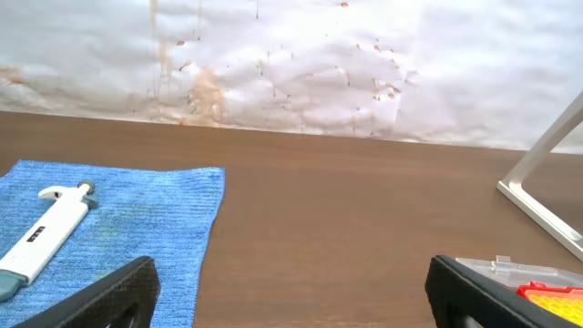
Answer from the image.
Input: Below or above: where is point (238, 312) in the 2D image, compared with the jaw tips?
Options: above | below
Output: below
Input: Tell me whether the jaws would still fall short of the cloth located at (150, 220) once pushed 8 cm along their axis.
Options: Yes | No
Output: Yes
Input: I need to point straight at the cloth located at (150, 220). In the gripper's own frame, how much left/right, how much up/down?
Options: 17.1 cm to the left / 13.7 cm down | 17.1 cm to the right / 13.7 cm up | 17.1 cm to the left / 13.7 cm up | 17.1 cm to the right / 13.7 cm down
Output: 17.1 cm to the left / 13.7 cm down
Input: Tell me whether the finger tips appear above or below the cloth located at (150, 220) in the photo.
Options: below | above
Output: below
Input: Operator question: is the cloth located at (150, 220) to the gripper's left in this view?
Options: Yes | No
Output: Yes
